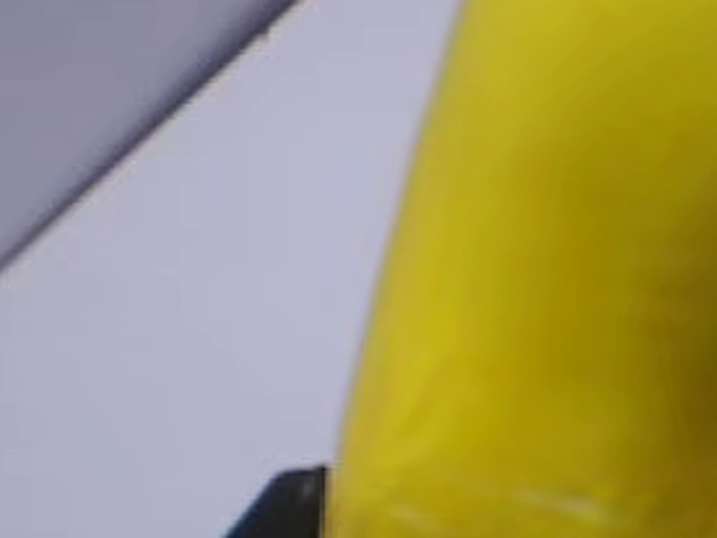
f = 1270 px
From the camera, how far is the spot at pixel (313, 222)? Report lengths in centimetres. ~46.2cm
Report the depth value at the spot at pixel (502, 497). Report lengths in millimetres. ~83mm
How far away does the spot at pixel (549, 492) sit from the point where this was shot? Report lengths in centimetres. ~8.3cm
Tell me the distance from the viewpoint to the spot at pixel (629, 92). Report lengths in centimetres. ~7.4cm
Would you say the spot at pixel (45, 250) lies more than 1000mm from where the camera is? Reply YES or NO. NO
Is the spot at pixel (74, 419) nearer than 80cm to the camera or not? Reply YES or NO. YES
